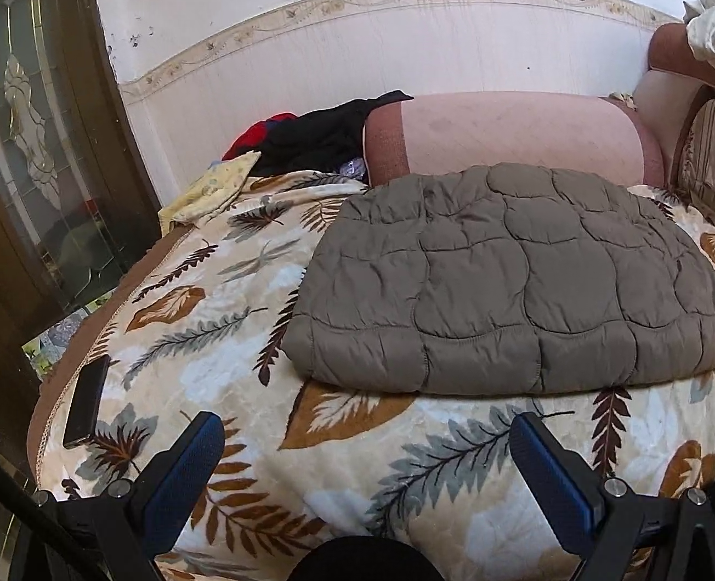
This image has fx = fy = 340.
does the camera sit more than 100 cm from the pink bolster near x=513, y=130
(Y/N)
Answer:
N.
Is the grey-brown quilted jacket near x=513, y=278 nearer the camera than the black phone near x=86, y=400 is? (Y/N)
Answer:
Y.
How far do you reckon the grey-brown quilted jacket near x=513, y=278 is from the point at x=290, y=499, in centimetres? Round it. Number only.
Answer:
27
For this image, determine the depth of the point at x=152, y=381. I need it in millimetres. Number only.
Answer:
377
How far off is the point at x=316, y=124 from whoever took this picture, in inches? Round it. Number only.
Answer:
34
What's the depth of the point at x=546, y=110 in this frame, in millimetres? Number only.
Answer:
643
